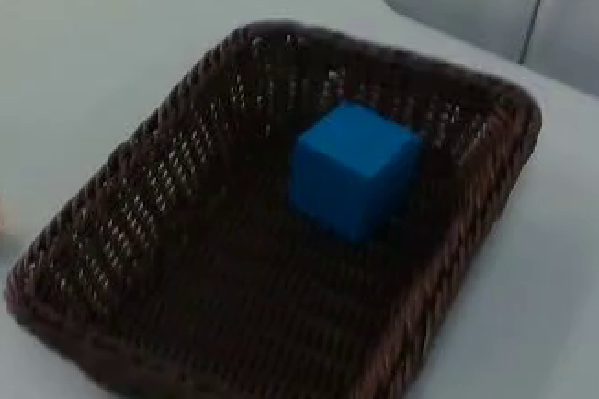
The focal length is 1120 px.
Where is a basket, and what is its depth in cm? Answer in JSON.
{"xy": [206, 302], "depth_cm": 59.5}
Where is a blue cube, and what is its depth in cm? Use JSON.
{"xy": [353, 173], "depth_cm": 59.2}
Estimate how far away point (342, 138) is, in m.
0.61
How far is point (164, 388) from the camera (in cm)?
49.6
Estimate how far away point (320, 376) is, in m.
0.56
